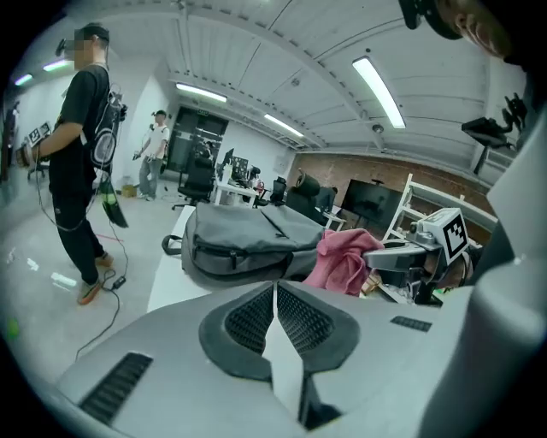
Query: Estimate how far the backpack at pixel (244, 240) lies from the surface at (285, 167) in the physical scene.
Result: roughly 576 centimetres
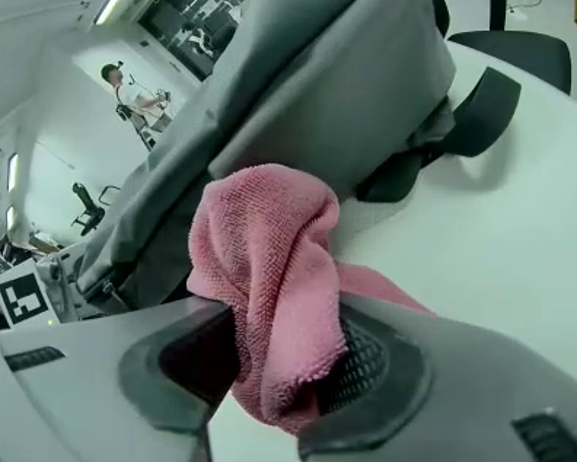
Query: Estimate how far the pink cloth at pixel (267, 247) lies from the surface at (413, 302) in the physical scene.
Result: roughly 9 centimetres
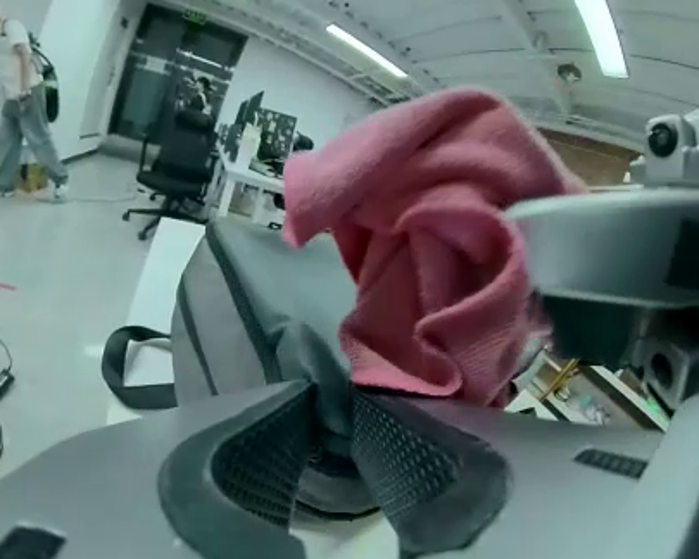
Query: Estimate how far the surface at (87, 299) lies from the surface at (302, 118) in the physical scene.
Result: roughly 470 centimetres
